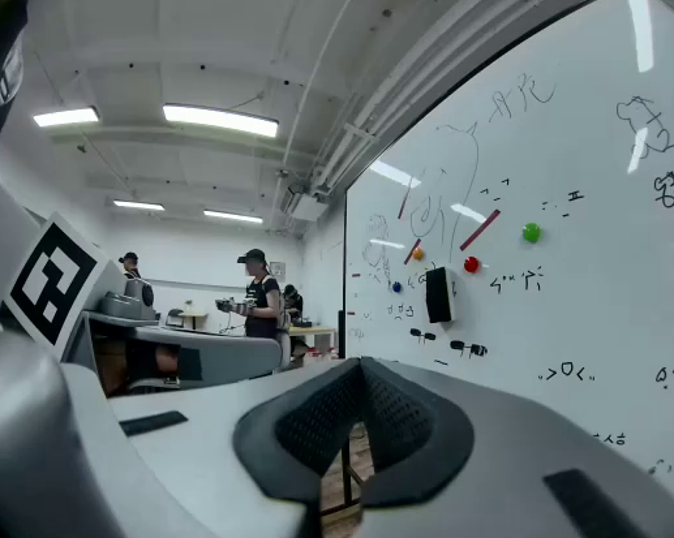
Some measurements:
[INFO] camera depth of the eraser at (437, 296): 36 cm.
[INFO] the spot at (369, 138)/the spot at (275, 155) closer to camera: The spot at (369, 138).
[INFO] the spot at (243, 163) depth: 296 cm.
[INFO] distance between the eraser at (437, 296) and the spot at (321, 113): 277 cm.
[INFO] the spot at (357, 222) depth (from camera): 77 cm.
[INFO] the spot at (213, 362) observed depth: 10 cm.
